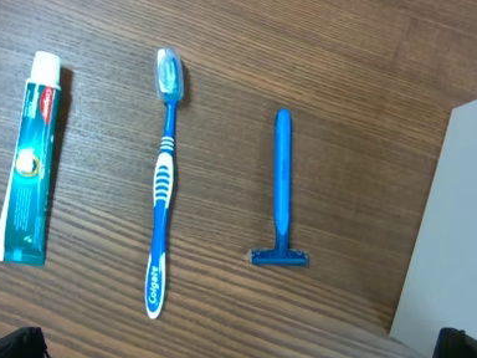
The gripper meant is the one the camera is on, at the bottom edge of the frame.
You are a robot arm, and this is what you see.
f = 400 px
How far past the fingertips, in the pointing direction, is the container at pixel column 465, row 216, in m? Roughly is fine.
0.16
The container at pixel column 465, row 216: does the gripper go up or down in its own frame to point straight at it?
down
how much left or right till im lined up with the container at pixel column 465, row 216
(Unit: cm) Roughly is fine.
14 to the right
